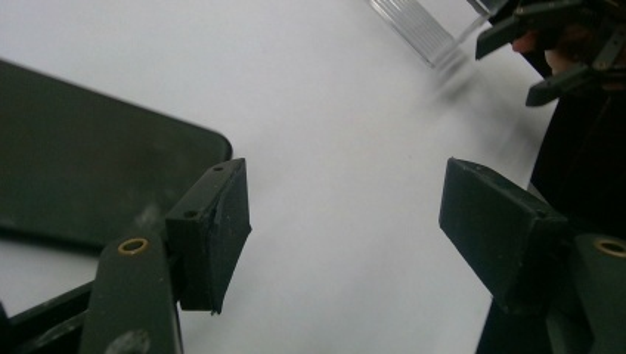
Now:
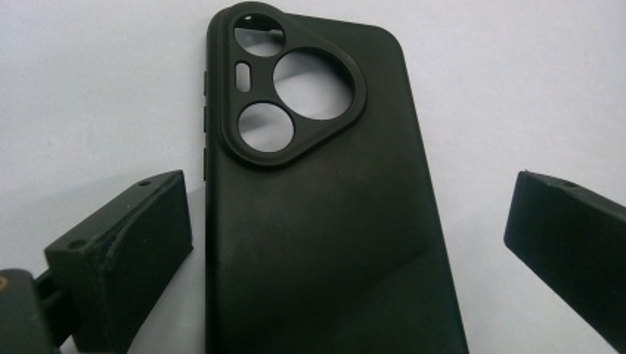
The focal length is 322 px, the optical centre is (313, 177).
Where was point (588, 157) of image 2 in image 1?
[250, 128]
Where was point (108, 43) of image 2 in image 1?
out of view
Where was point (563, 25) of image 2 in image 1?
[243, 30]
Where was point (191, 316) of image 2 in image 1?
out of view
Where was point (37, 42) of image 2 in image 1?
out of view
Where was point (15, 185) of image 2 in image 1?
out of view
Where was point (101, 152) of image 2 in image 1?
out of view
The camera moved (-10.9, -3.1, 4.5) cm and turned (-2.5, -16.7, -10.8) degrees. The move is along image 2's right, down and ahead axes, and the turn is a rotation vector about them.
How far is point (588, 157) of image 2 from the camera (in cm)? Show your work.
Match in image 1: (250, 128)
Lens distortion: small
Corrected for the turn = (250, 128) rotated by (2.5, 16.7, 10.8) degrees = (356, 112)
Shift in x = 356 − 588 = -232 px
Pixels from centre = 356 − 313 = 43 px
Depth = (focal length × move right − pixels from centre × move ahead) ÷ shift = (322 × (-10.9) − 43 × 4.5) ÷ (-232) = (-3509.8 − 193.5) ÷ (-232) = -3703.3 ÷ (-232) = 16.0 cm
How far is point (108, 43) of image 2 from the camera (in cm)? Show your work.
Match in image 1: out of view, so can't triangulate
Estimated depth ≈ 10.9 cm
